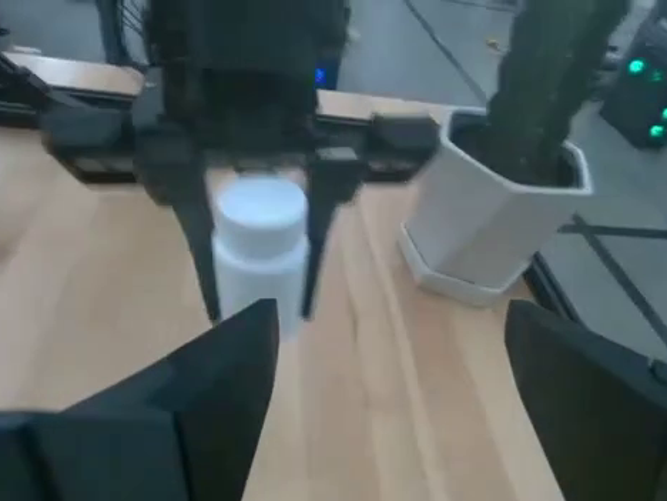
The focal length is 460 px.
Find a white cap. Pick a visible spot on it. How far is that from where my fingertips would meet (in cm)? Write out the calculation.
Where the fingertips would meet: pixel (392, 335), depth: about 10.9 cm
White cap: pixel (261, 201), depth: about 18.8 cm
Forward = object depth - fingertip depth = 18.8 - 10.9 = 7.9 cm
Right of the fingertips: about -4.5 cm
Down from the fingertips: about -4.1 cm
Distance = sqrt(forward^2 + right^2 + down^2) = sqrt(7.9^2 + (-4.5)^2 + (-4.1)^2) = 10.0 cm
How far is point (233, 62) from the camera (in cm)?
17.5
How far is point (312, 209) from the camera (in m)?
0.227
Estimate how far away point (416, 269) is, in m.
0.445
